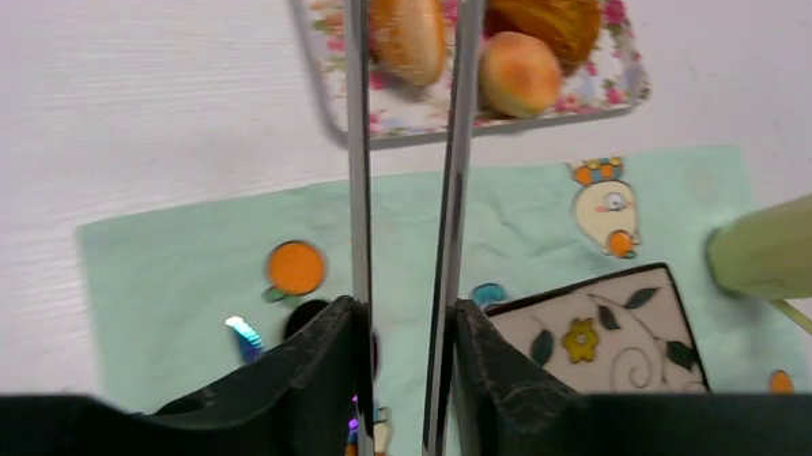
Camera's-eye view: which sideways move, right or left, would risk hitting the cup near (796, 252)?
right

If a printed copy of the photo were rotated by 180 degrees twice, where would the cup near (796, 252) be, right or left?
right

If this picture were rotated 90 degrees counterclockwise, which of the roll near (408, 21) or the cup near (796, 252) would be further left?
the roll

